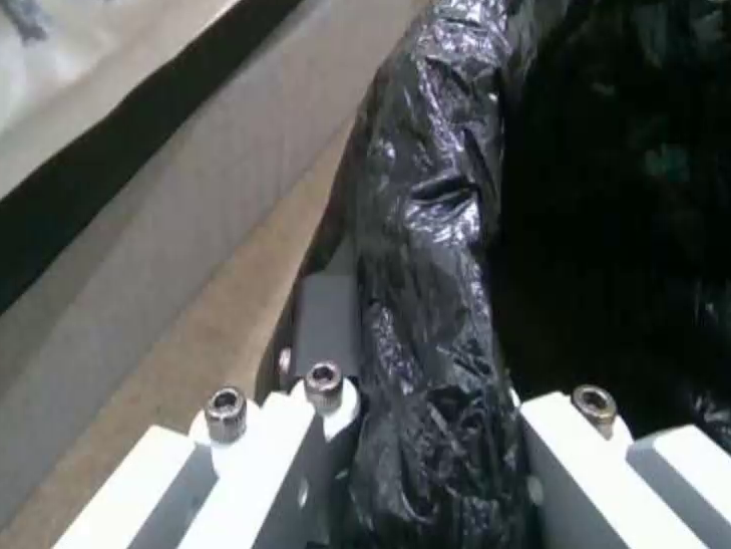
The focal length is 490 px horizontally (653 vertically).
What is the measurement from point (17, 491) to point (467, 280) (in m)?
0.465

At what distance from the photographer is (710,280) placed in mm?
204

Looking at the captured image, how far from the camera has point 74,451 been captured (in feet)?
1.483

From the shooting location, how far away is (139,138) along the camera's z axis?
38.1 centimetres

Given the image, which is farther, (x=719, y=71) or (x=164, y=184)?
(x=164, y=184)

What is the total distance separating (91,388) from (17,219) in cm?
20.0

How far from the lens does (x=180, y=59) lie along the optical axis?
1.295ft

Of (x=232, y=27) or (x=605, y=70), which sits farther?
(x=232, y=27)

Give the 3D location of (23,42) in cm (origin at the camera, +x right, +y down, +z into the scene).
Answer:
(-15.4, -7.8, 21.0)

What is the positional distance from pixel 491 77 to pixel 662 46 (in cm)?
8.1

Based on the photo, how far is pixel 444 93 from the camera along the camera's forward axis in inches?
4.64

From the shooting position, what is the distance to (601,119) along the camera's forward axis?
0.180 meters

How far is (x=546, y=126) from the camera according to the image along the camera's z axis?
7.07 inches

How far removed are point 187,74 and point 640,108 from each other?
1.160 ft

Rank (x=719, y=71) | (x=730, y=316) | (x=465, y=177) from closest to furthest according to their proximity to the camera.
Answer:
(x=465, y=177), (x=719, y=71), (x=730, y=316)

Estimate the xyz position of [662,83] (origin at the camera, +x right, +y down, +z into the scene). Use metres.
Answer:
(0.101, -0.049, 0.172)

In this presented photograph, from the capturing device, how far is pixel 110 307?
0.440m

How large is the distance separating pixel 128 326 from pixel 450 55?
1.447 feet

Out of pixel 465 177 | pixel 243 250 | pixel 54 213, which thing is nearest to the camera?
pixel 465 177

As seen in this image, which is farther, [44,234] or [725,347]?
[44,234]

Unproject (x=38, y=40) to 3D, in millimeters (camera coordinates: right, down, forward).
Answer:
(-150, -81, 215)

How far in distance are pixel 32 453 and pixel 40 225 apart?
18.4cm

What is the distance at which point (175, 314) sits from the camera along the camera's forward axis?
0.541 meters
